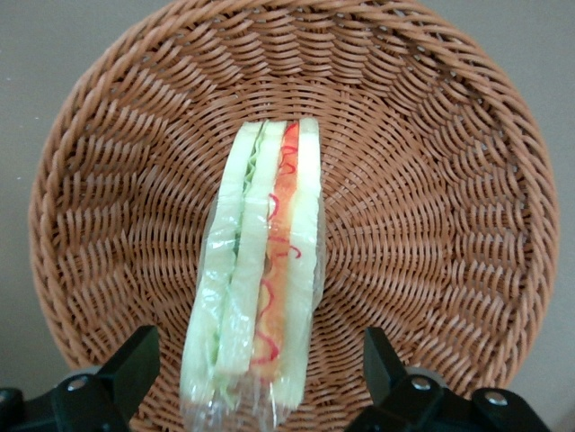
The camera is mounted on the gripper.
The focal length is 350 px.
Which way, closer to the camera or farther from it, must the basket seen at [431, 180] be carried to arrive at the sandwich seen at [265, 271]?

Closer.

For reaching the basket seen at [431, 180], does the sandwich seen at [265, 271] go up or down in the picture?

Up.

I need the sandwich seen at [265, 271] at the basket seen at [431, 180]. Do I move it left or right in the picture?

Right.

